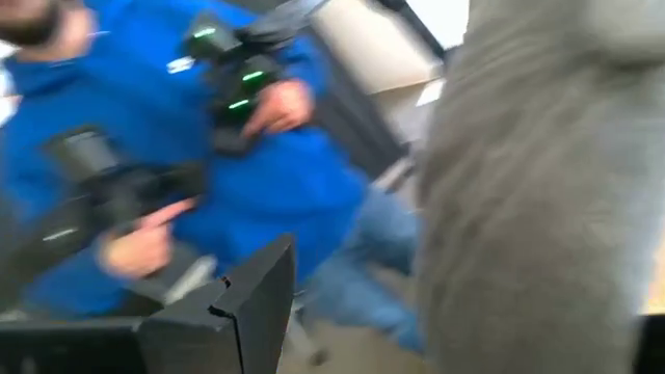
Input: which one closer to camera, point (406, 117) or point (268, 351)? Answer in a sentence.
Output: Point (268, 351) is closest.
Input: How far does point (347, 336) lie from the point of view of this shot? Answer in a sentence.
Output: That's 1696 mm.
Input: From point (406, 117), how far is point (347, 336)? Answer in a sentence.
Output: It comes to 2069 mm.
